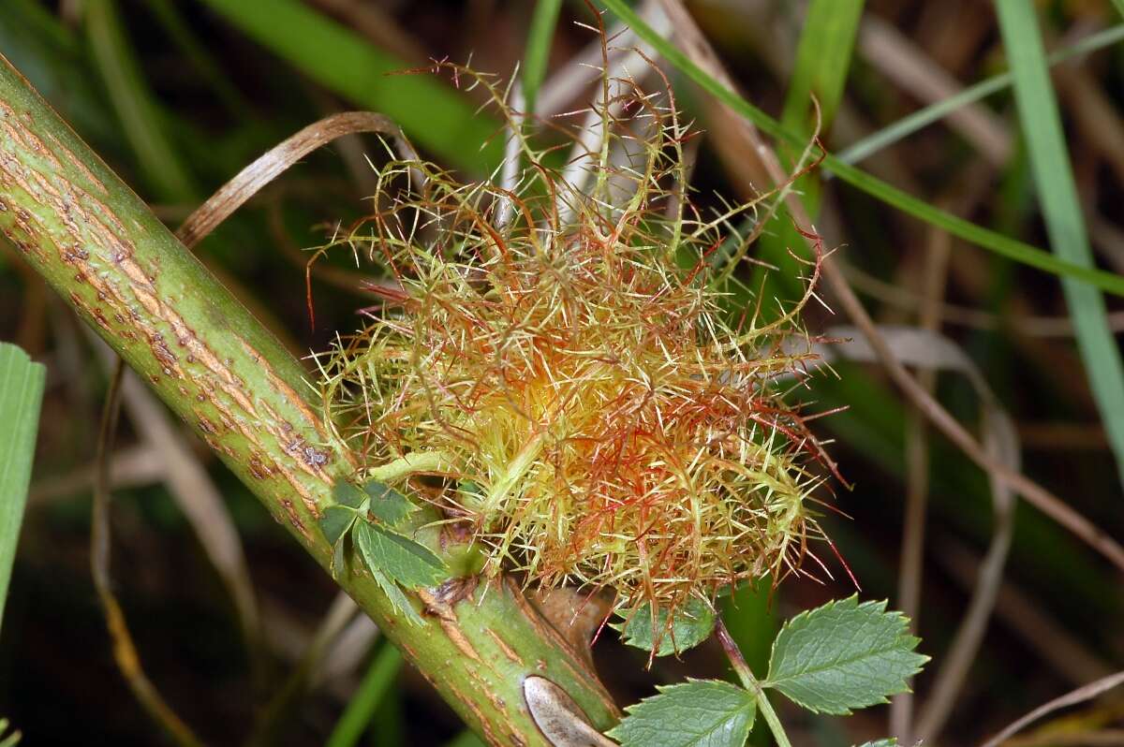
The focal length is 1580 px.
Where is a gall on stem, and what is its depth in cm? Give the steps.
Location: (583, 367)
Edges: (389, 152), (776, 578)
Size in the image = sqrt((776 - 389)^2 + (578 - 152)^2) = 576 px
Actual size ≈ 5.8 cm
Distance from the camera = focal length * actual size / size in the image = 1580 * 5.8 / 576 = 15.9 cm
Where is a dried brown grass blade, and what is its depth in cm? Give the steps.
Location: (283, 163)
Edges: (175, 232), (377, 113)
Size in the image = sqrt((377 - 175)^2 + (232 - 113)^2) = 234 px
Actual size ≈ 2.6 cm
Distance from the camera = focal length * actual size / size in the image = 1580 * 2.6 / 234 = 17.6 cm
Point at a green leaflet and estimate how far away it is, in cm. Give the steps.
Location: (843, 656)
Edges: (769, 668), (918, 641)
Size in the image = sqrt((918 - 769)^2 + (668 - 641)^2) = 151 px
Actual size ≈ 1.6 cm
Distance from the camera = focal length * actual size / size in the image = 1580 * 1.6 / 151 = 16.7 cm
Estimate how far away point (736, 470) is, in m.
0.156
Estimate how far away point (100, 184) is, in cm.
16.2
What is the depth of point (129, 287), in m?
0.161
